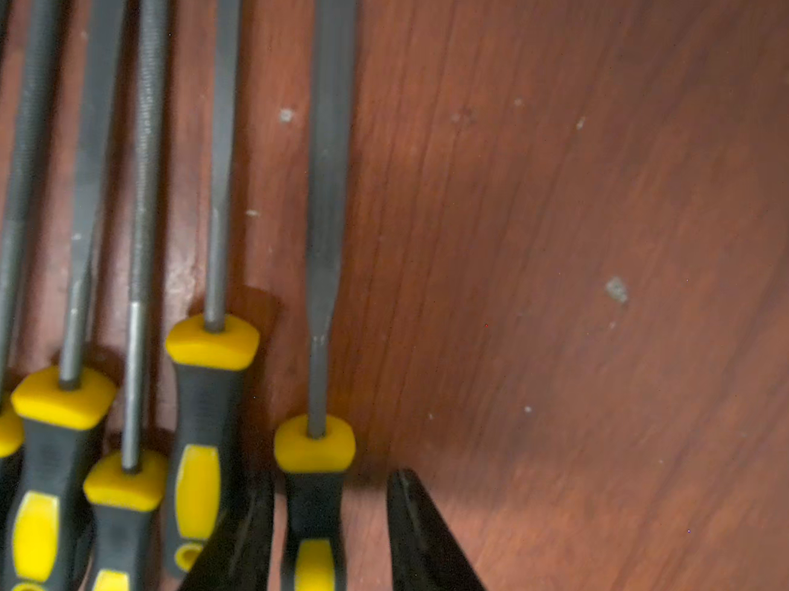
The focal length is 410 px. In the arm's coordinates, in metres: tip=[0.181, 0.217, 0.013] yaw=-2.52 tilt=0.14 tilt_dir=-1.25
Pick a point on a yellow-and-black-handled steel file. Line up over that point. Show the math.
Yellow-and-black-handled steel file: at (314, 444)
Spot straight below the gripper: (340, 499)
Offset right in the picture ~ -0.006 m
Offset up in the picture ~ 0.018 m
Picture right, in the arm's axes = (cos(yaw), sin(yaw)) = (cos(-2.52), sin(-2.52)) = (-0.813, -0.582)
Picture up, in the arm's axes = (-sin(yaw), cos(yaw)) = (0.582, -0.813)
Move = offset right * picture right + offset up * picture up = -0.006 * (-0.813, -0.582) + 0.018 * (0.582, -0.813) = (0.015, -0.011) m
Goal = tip + move = (0.181, 0.217) + (0.015, -0.011) = (0.196, 0.206) m
Distance to move = sqrt(0.015**2 + (-0.011)**2) = 0.019 m
Already lined up (within 0.02 m)? 0.019 < 0.02, so yes
